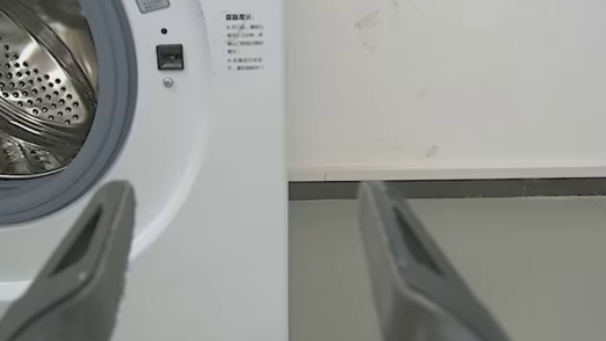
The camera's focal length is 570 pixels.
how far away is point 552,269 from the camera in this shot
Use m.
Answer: 1.02
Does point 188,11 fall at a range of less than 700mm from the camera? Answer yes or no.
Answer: Yes
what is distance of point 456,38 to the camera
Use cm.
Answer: 108
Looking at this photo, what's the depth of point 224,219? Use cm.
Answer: 53
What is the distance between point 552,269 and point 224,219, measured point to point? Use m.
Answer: 0.70
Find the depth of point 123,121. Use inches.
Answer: 20
